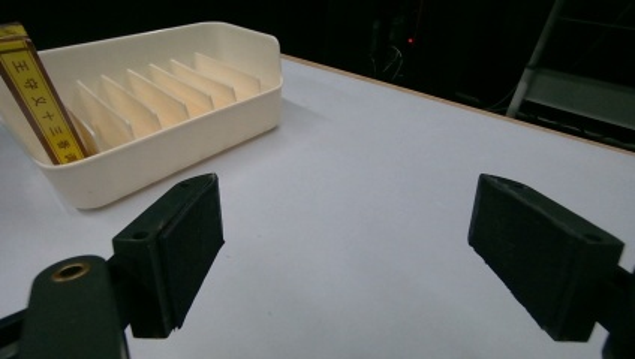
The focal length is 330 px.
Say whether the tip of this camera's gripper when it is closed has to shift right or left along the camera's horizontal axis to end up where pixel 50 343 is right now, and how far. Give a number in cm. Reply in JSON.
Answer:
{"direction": "left", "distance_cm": 4.5}

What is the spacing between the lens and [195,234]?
8.1 cm

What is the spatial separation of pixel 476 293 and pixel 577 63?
1.592 m

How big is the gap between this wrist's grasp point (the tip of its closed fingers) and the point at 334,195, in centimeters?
16.8

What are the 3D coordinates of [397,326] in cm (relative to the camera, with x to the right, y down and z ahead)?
(4.7, 8.7, 19.0)

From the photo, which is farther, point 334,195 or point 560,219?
point 334,195

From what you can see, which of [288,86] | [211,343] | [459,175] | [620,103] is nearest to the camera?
[211,343]

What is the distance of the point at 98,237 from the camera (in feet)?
0.791

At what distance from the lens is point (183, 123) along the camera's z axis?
27.1 centimetres

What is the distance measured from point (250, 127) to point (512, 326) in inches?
10.62

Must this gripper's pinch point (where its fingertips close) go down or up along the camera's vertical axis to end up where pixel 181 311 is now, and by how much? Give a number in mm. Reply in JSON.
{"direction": "down", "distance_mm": 23}

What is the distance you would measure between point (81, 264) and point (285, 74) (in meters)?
0.476

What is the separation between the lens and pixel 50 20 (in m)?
0.936

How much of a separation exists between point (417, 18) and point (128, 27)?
148.1 cm

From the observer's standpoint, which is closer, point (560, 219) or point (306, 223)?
point (560, 219)

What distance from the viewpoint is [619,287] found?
6.2 cm

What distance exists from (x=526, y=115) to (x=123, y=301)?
193.0 centimetres

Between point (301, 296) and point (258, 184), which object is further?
point (258, 184)

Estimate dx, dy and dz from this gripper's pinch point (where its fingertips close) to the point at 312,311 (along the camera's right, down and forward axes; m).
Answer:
(-0.012, 0.074, 0.084)

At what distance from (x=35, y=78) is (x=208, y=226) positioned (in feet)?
0.706

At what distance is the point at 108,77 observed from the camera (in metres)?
0.332

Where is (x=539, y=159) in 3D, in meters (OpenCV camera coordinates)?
(0.227, -0.020, 0.330)

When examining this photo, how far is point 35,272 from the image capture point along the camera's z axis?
21.5 cm

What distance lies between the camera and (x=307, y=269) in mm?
221

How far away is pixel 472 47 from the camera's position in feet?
5.070

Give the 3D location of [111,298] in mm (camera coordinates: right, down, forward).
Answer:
(-34, 20, 53)

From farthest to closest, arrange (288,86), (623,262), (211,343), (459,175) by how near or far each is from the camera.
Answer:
(288,86) → (459,175) → (623,262) → (211,343)
